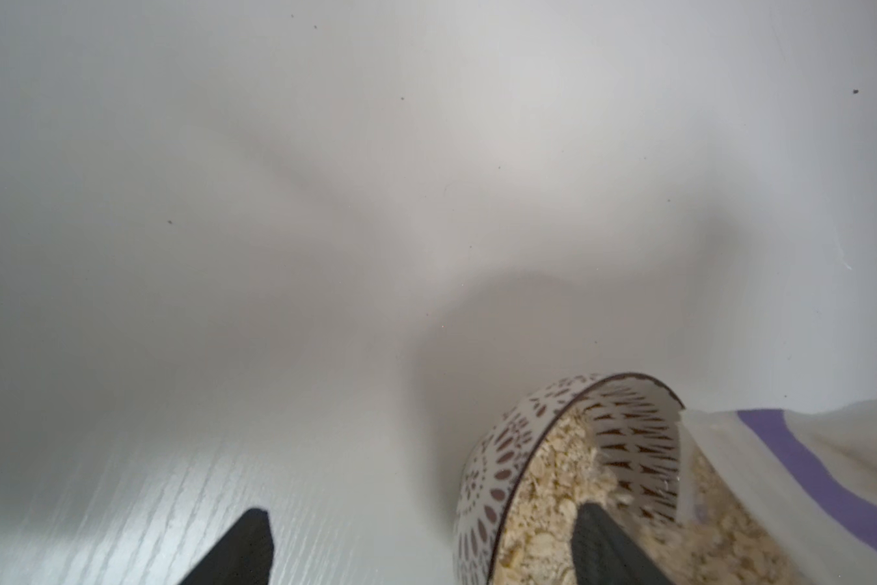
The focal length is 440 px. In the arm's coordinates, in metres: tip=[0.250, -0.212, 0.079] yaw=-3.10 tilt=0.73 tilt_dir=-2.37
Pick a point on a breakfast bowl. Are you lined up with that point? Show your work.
Breakfast bowl: at (494, 458)
Spot straight below the gripper: (324, 425)
Gap right in the picture ≈ 0.038 m
Gap up in the picture ≈ -0.005 m
Picture right, in the arm's axes = (cos(yaw), sin(yaw)) = (cos(-3.10), sin(-3.10)) = (-0.999, -0.042)
Picture up, in the arm's axes = (-sin(yaw), cos(yaw)) = (0.042, -0.999)
Move = gap right · picture right + gap up · picture up = 0.038 · (-0.999, -0.042) + (-0.005) · (0.042, -0.999) = (-0.038, 0.003) m
Goal = tip + move = (0.250, -0.212) + (-0.038, 0.003) = (0.212, -0.209) m
Length of the move = √((-0.038)² + 0.003²) = 0.038 m
Lined up (within 0.02 m)? 0.038 ≥ 0.02, so no
